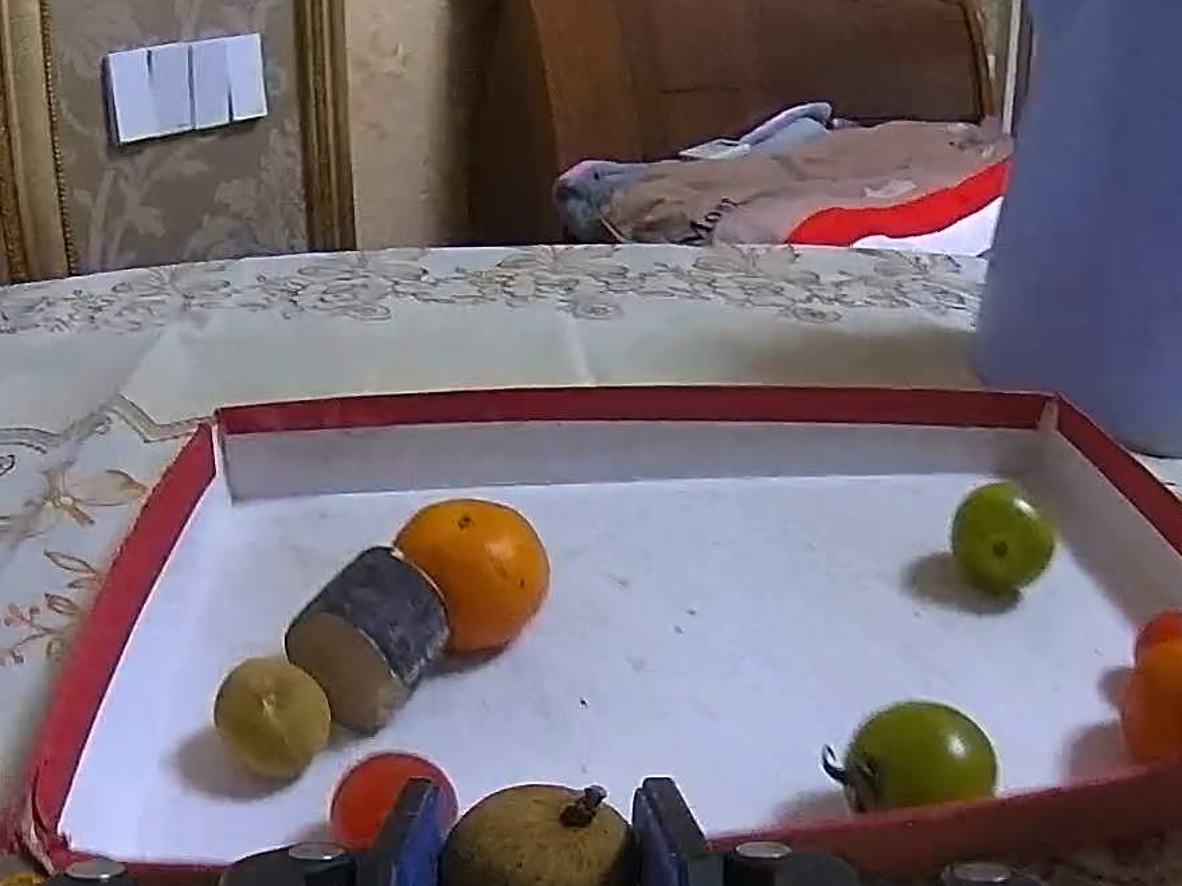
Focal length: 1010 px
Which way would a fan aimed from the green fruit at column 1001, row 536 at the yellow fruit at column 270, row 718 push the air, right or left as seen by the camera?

left

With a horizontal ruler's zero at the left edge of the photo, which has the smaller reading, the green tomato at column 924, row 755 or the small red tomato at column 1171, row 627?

the green tomato

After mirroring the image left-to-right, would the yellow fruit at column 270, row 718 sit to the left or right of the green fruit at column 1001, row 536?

right

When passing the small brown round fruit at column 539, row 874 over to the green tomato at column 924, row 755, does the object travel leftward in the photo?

no

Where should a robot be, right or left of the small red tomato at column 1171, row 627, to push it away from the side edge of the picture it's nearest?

right

